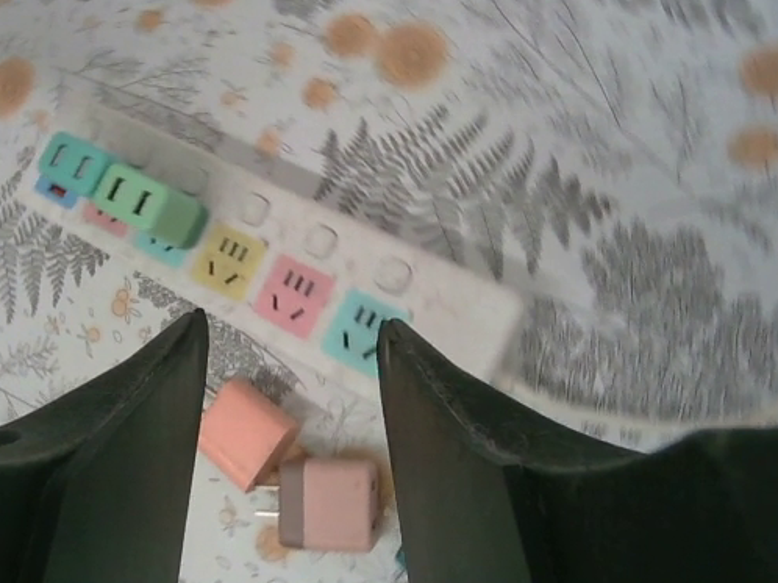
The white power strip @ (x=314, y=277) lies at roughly 311 mm from the camera.
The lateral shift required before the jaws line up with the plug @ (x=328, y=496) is 16 mm right.
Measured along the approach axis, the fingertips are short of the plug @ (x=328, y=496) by 18 mm.
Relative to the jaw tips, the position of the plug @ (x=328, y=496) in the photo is lower.
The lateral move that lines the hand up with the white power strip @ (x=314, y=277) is 9 mm right.
